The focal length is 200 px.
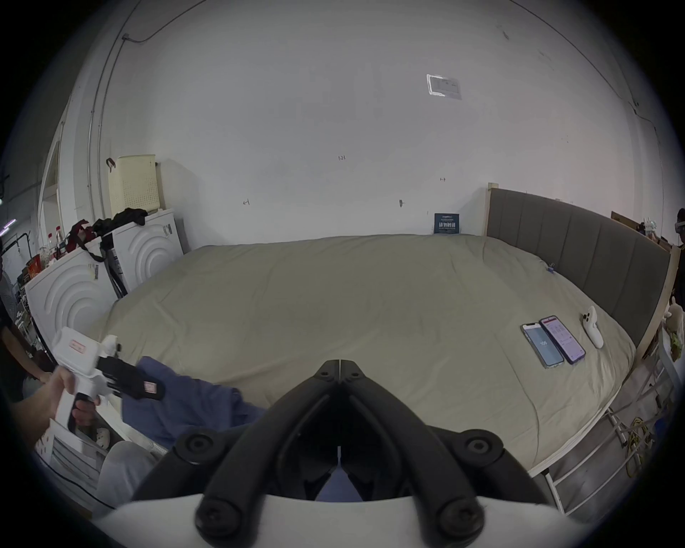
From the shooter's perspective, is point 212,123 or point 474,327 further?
point 212,123

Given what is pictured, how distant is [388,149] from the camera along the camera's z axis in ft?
3.287

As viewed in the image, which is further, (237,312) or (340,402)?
(237,312)

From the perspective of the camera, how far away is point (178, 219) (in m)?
1.226

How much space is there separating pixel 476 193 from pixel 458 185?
0.143 metres

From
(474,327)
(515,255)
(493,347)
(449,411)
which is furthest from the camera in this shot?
(515,255)

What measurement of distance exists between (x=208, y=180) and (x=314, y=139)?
78.1cm

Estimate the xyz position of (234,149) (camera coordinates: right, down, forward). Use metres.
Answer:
(-0.690, -0.796, 1.018)

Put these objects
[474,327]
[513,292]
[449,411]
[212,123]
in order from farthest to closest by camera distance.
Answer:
1. [212,123]
2. [513,292]
3. [474,327]
4. [449,411]

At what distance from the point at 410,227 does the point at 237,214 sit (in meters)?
1.130

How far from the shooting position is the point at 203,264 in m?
0.881

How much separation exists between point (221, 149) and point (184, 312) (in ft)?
3.644

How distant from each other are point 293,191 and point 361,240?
0.520 metres

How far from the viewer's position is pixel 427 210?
3.723 feet

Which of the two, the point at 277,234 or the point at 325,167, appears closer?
the point at 325,167

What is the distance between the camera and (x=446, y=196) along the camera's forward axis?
108.9 cm

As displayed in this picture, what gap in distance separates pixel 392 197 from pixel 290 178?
0.613 m

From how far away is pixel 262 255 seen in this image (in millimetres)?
939

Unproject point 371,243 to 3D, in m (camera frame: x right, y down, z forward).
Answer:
(0.140, -0.154, 0.989)

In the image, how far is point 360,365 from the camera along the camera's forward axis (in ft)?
1.139

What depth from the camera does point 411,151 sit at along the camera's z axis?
3.264ft

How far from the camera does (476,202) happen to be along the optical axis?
3.536 ft

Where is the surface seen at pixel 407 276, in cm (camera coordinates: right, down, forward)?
(21.1, 0.8, 64.0)
